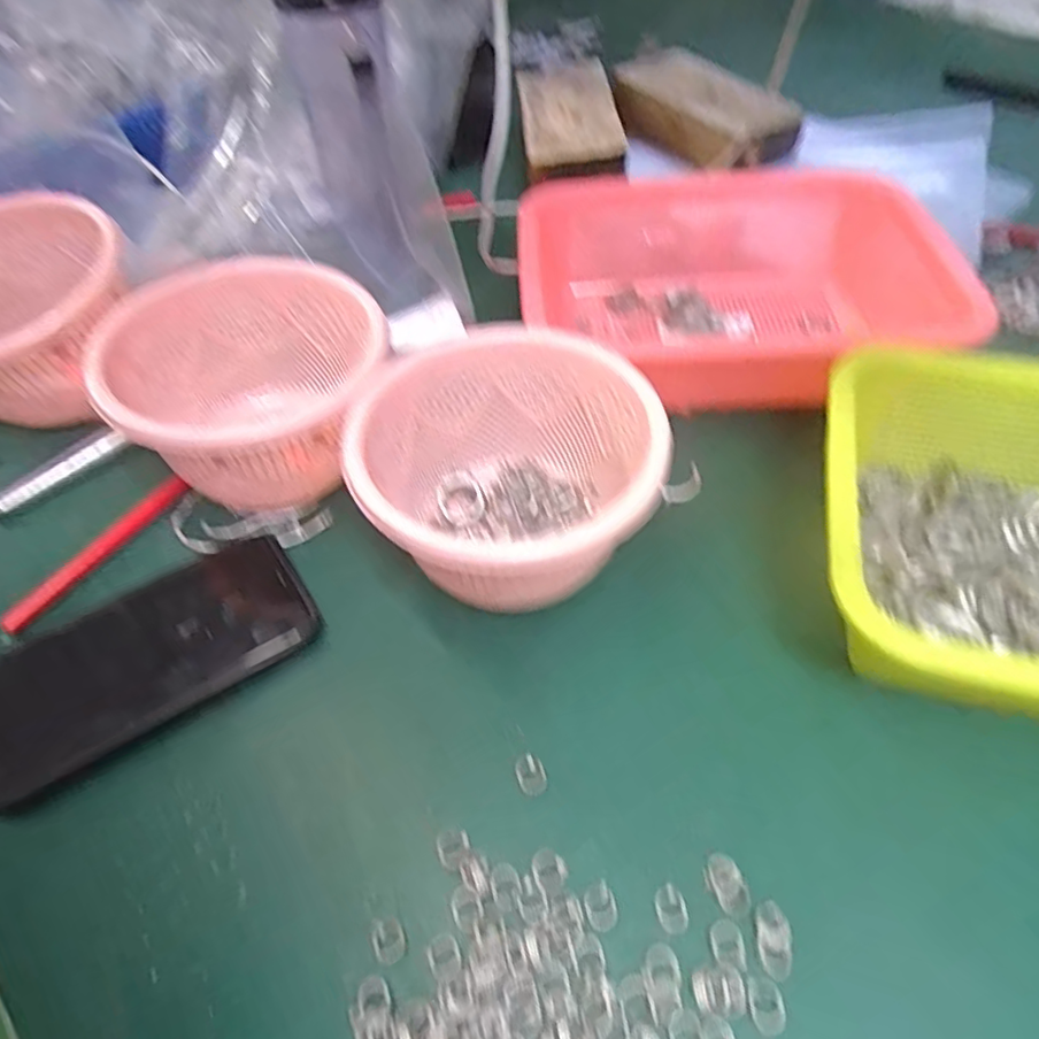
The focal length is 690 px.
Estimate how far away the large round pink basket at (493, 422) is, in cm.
35.4
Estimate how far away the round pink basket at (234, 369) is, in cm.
39.7
